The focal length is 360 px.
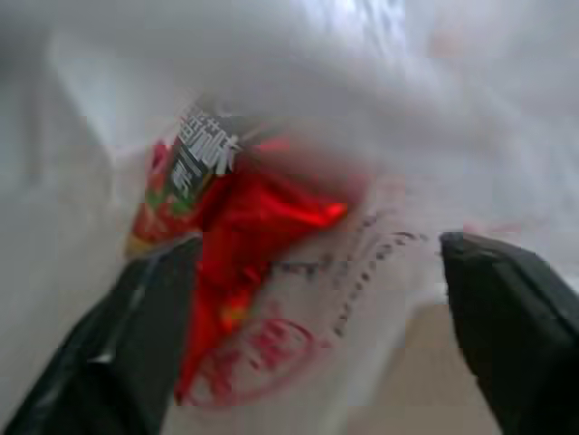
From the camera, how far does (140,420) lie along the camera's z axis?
64 mm

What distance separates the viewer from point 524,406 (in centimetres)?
6.7

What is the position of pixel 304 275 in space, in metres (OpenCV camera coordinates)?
(0.009, 0.026, 0.162)

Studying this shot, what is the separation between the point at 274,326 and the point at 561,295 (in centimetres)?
12.0

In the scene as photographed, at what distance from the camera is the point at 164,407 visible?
73 millimetres

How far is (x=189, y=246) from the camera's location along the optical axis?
93 millimetres

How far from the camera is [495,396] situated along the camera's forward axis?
0.074 m

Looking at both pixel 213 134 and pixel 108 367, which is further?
pixel 213 134

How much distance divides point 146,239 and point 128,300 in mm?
128

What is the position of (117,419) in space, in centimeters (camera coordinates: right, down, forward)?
(-2.9, 3.5, 6.2)

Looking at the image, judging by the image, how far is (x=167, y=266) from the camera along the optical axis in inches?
3.13

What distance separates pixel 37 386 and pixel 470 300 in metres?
0.086

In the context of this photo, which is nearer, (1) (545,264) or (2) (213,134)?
(1) (545,264)

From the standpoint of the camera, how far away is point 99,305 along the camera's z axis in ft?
0.214

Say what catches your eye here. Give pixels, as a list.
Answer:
- red snack packet [245, 236]

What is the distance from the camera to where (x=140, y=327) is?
65 millimetres
